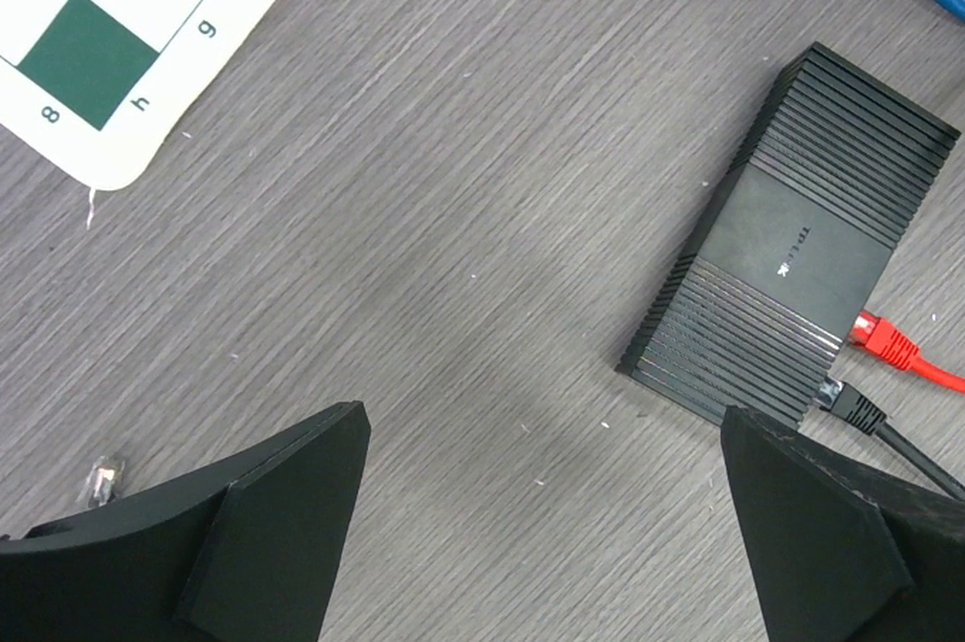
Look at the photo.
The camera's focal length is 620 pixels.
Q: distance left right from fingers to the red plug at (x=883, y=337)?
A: right: 13.0 centimetres
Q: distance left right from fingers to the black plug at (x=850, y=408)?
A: right: 11.7 centimetres
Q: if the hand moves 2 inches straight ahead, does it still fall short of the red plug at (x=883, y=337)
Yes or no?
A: yes
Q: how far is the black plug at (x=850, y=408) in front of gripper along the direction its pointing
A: 4.9 centimetres
